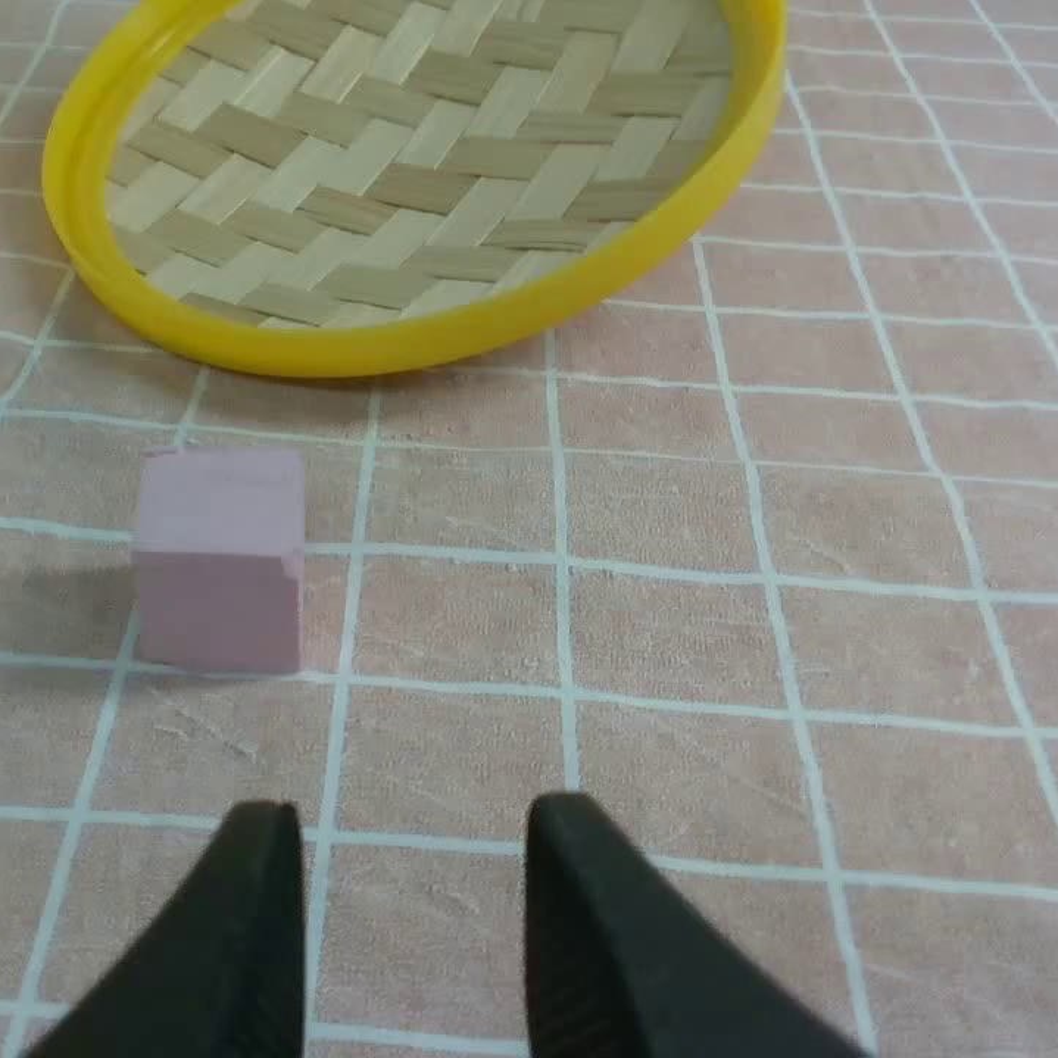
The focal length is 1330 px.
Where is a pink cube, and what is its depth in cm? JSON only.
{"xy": [219, 493], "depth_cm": 27.4}
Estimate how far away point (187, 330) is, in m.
0.359
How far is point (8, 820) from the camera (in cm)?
25.6
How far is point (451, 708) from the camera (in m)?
0.278
